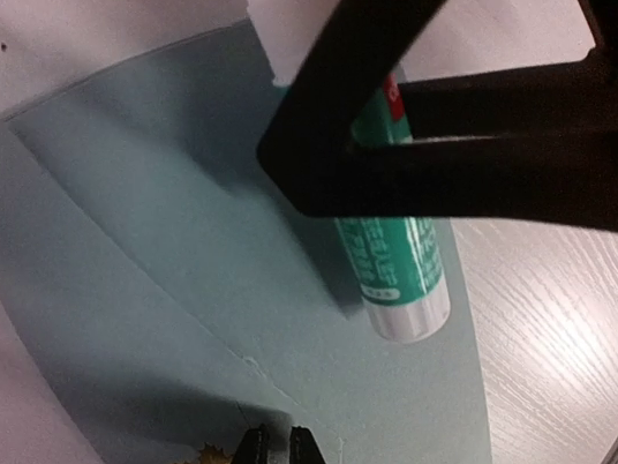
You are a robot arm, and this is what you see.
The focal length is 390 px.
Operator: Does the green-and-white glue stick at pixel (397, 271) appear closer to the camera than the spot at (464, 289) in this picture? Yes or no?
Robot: yes
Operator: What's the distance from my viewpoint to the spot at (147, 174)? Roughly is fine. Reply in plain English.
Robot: From where the picture was taken, the spot at (147, 174) is about 0.08m away.
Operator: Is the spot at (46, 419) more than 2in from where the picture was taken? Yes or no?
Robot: yes
